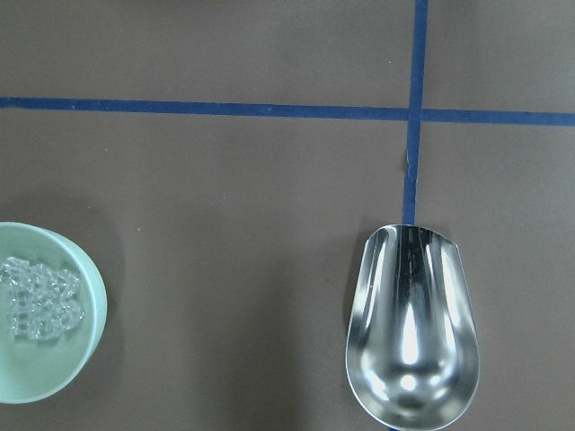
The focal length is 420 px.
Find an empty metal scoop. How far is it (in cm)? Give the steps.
Pixel: (412, 327)
Edges: (349, 327), (475, 327)
Size in the image = 475 - 349 = 126 px
Physical size ≈ 9.5 cm
Depth = focal length · physical size / size in the image = 420 · 9.5 / 126 = 31.7 cm
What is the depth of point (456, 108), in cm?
33.2
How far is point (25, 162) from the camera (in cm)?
36.2
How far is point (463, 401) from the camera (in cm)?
30.1
